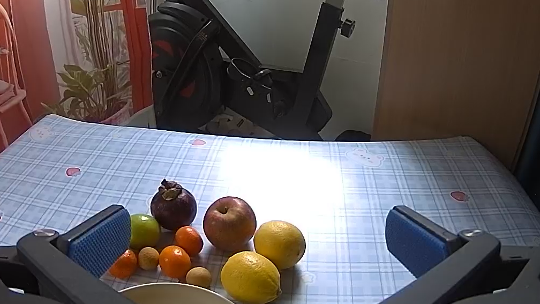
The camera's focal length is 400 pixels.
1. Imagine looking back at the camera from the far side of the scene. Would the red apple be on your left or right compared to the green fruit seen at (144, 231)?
Left.
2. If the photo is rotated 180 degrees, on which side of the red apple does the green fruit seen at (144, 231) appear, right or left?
Right.
